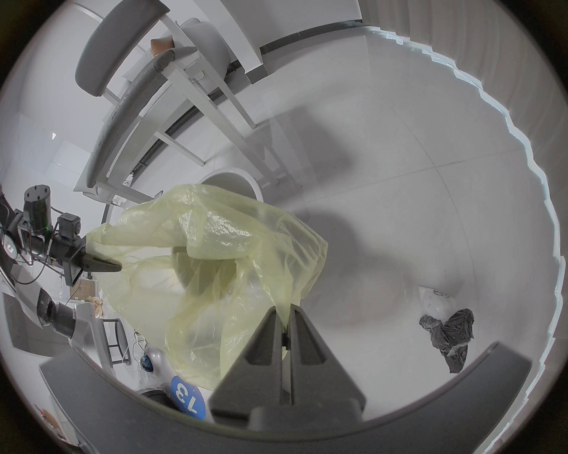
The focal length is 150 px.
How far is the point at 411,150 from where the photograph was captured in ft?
1.150

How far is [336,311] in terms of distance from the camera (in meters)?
0.340

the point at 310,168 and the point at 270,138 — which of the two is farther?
the point at 270,138

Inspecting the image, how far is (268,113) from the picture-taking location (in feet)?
2.093

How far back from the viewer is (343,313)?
13.03 inches

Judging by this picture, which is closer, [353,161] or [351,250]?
[351,250]

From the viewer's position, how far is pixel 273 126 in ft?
1.940

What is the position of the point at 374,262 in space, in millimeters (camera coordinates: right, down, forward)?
(219, 86, 335)

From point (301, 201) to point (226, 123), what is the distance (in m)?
0.285

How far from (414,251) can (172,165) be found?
1384 millimetres

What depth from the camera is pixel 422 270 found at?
28.1 cm

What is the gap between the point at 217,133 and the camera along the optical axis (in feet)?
2.523

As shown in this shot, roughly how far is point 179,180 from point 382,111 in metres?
1.082

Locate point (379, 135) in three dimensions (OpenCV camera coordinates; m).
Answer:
(0.310, -0.298, 0.401)

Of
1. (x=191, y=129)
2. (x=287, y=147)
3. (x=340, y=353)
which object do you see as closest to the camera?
(x=340, y=353)

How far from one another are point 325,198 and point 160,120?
1.432 ft

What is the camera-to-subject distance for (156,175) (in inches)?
40.47

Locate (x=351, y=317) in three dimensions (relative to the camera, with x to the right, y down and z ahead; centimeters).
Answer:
(16.6, 22.0, 32.1)

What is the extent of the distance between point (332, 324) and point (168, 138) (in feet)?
3.036

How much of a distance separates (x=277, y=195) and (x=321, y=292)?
0.318m

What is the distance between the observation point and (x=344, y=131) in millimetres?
452

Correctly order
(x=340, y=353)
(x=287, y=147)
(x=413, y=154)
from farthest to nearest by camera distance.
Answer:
(x=287, y=147), (x=413, y=154), (x=340, y=353)

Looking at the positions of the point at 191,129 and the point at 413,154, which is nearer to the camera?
the point at 413,154
